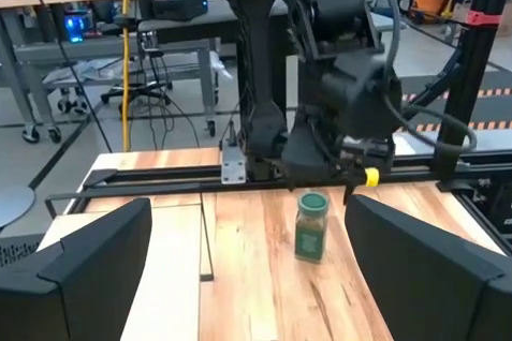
Estimate how far the green-lidded jar located at (312, 202) sits to the left or right of the gripper tips. I need it in centimeters.

right: 12.3

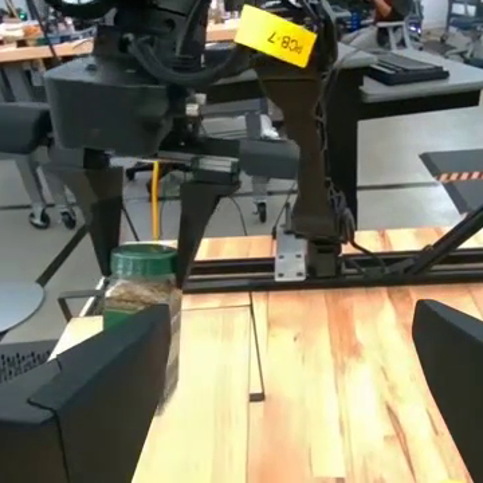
Estimate how far the green-lidded spice jar located at (142, 287) sits to the left or right of the gripper tips. I need it in centimeters.

left: 8.2

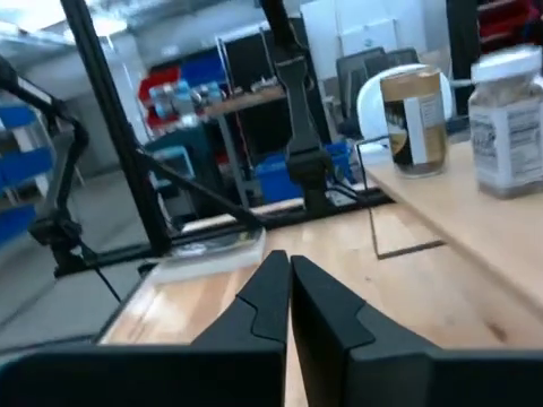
Estimate how far the white lid located at (516, 61) sits to the left or right of the gripper tips. I need it in centimeters.

right: 17.4

